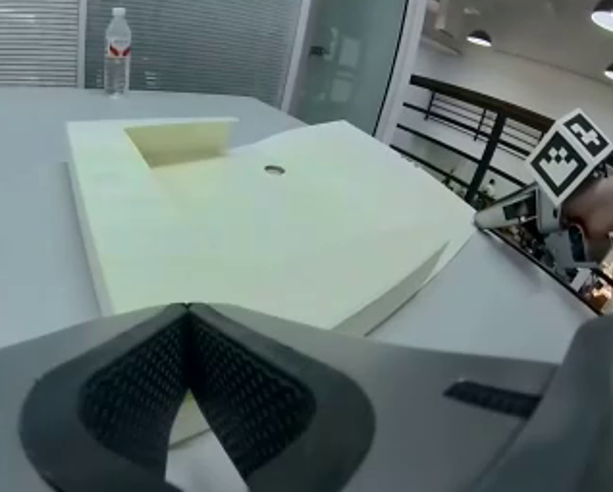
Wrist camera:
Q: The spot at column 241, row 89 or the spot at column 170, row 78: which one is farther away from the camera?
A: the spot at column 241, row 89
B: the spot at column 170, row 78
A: A
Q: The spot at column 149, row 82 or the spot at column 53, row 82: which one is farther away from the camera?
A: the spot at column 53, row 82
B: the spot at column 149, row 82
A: B
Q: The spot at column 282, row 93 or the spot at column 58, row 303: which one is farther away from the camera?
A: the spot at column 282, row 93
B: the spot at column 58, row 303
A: A
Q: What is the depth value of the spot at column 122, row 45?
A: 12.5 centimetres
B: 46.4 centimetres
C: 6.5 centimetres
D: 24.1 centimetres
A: B
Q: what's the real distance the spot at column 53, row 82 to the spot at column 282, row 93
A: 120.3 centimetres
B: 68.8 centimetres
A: A
